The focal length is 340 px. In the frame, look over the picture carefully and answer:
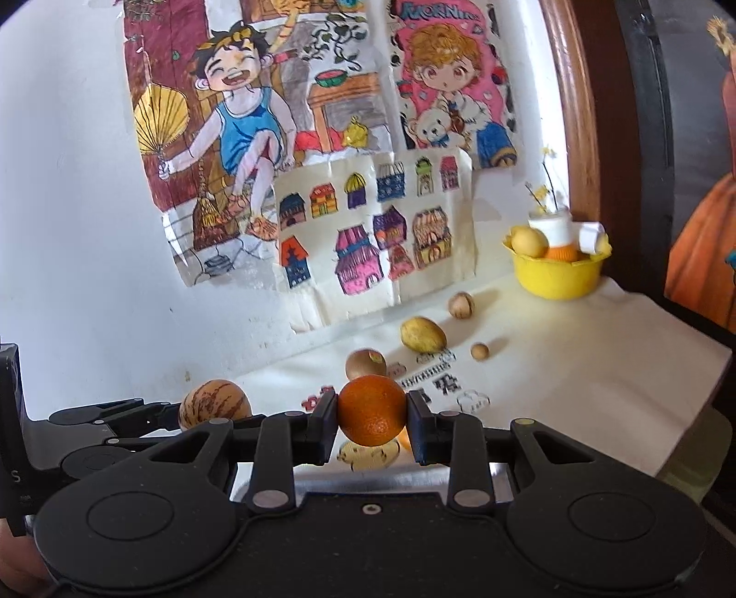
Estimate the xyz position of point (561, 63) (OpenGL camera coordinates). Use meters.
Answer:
(0.365, 0.488, -0.449)

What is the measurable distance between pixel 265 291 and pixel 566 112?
65.7cm

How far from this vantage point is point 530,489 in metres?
0.056

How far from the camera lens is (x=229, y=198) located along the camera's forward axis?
17.53 inches

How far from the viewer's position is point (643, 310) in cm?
48.2

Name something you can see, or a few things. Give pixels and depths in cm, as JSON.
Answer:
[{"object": "brown kiwi", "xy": [366, 364], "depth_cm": 46.1}, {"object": "yellow bowl", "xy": [559, 276], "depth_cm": 52.1}, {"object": "pale nut-like ball", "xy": [461, 305], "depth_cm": 57.7}, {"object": "yellow-green fruit", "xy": [423, 335], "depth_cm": 50.2}, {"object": "tiny brown ball", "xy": [480, 352], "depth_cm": 47.9}]

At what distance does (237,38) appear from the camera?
0.342 meters

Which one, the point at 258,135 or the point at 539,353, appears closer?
the point at 258,135

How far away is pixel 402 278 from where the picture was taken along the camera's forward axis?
59.3cm

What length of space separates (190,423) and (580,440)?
1.258ft

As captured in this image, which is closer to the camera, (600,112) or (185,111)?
(185,111)

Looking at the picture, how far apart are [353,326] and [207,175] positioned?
0.350 m

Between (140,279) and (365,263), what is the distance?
365 millimetres

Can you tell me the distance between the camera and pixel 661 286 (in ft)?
2.074

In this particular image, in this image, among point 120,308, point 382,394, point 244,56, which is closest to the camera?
point 382,394

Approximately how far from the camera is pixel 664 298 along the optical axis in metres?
0.635

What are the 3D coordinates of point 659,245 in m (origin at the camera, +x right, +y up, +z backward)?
(0.696, 0.174, -0.603)

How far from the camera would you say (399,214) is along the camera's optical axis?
0.551 m
